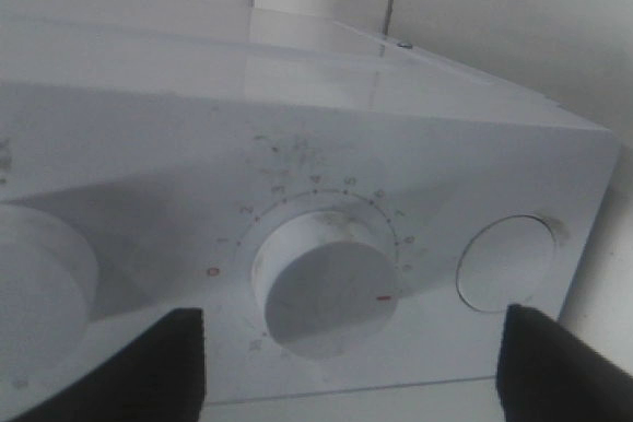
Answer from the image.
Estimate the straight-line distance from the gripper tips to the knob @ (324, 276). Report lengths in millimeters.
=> 25 millimeters.
